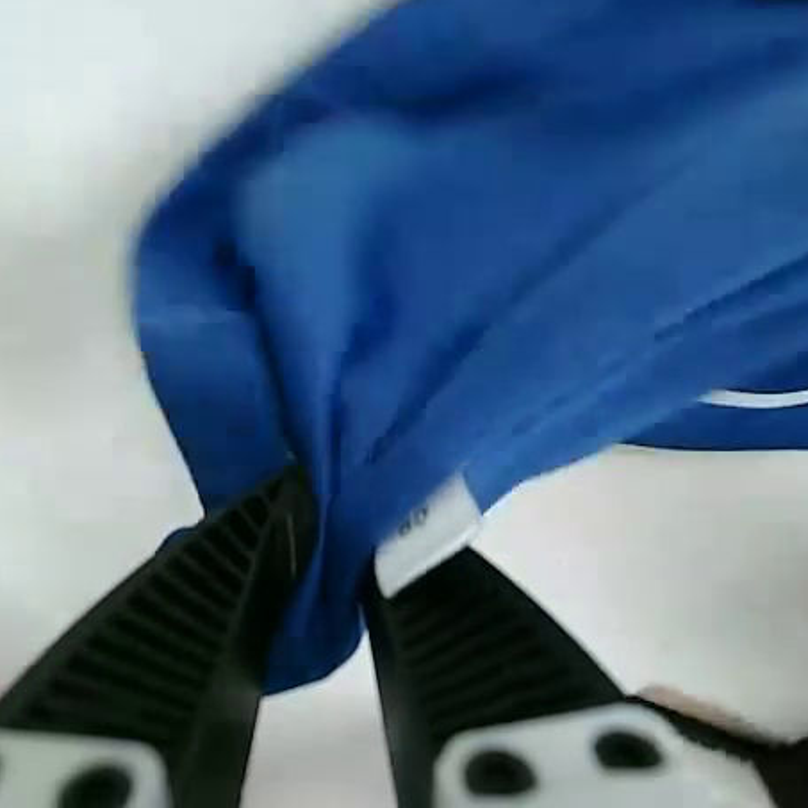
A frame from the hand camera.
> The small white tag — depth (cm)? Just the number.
10.8
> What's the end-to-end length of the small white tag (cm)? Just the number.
1.8
